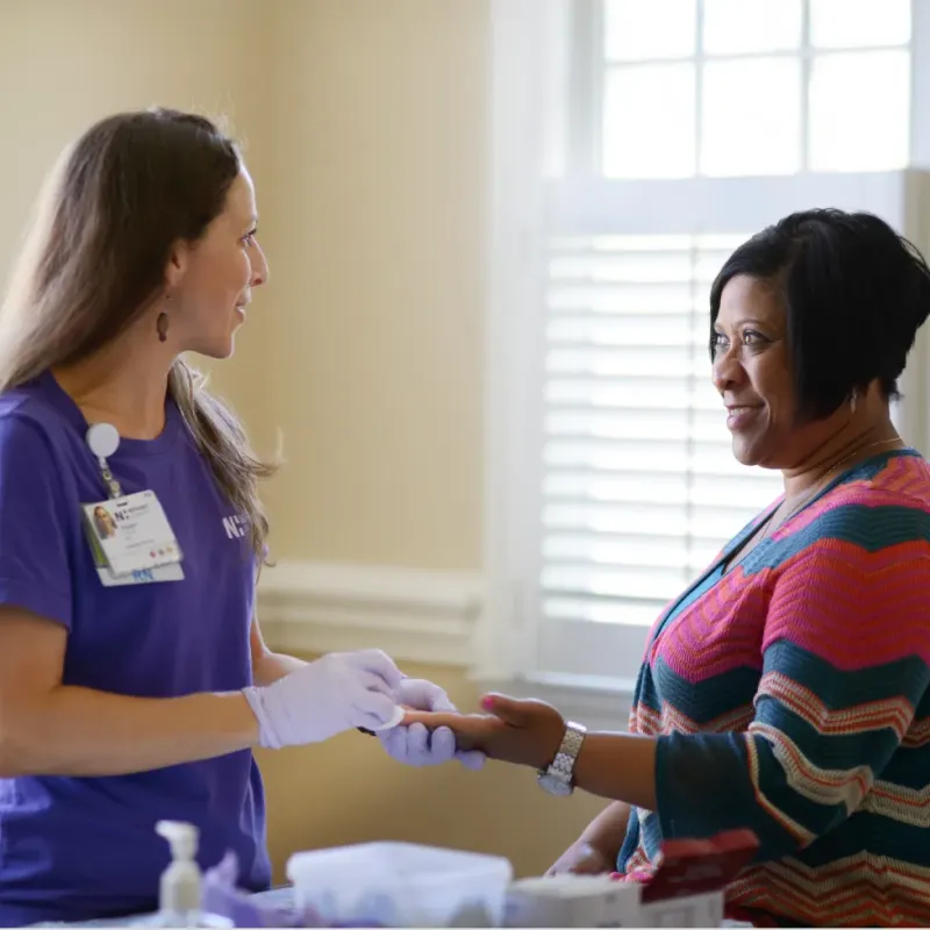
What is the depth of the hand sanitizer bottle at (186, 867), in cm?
227.9
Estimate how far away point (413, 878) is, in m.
2.270
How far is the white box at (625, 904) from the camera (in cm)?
228.1
